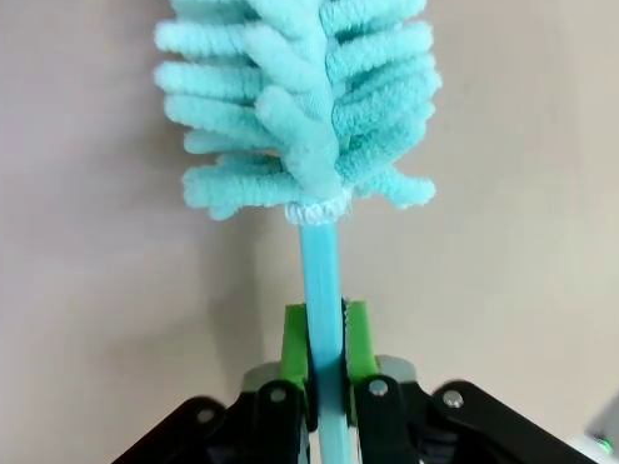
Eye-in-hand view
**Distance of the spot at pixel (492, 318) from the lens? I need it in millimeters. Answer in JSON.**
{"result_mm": 253}

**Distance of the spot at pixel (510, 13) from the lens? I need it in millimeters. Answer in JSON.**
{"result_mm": 236}

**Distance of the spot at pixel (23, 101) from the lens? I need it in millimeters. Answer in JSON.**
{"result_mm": 151}

